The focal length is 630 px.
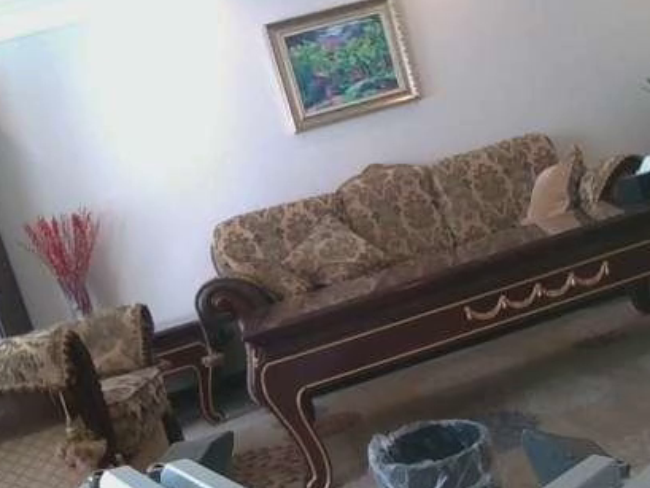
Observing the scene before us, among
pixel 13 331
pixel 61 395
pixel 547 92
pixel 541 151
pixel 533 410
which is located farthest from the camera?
pixel 547 92

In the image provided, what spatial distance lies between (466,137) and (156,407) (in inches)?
105.77

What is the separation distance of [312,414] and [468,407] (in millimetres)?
645

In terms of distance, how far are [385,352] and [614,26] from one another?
10.771 ft

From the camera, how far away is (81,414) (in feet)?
4.83

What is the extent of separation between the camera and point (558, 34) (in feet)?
13.02

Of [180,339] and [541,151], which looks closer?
[180,339]

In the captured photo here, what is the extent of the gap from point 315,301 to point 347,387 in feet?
2.93

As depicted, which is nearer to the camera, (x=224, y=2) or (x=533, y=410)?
(x=533, y=410)

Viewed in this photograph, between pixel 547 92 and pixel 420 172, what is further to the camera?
pixel 547 92

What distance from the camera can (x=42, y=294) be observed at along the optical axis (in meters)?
3.63

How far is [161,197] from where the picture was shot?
3.71 meters

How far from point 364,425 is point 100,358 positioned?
95.6 centimetres

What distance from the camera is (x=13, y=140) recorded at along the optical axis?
3.65 m

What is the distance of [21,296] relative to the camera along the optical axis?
3591mm

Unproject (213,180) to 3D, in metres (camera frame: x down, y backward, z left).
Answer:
(-0.366, -3.747, 0.650)

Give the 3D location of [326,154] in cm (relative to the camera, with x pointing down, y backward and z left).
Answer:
(-52.6, -381.5, -1.2)

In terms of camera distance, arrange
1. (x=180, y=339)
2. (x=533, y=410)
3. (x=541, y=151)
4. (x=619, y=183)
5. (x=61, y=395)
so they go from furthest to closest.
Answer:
(x=541, y=151) → (x=180, y=339) → (x=619, y=183) → (x=533, y=410) → (x=61, y=395)

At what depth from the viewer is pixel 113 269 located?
3671 millimetres

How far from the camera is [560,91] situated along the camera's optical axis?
12.978 ft

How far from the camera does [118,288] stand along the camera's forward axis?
3670mm

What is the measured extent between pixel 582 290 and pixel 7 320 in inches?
112.96

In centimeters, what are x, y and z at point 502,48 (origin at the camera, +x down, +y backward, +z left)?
(-120.1, -393.2, -110.0)
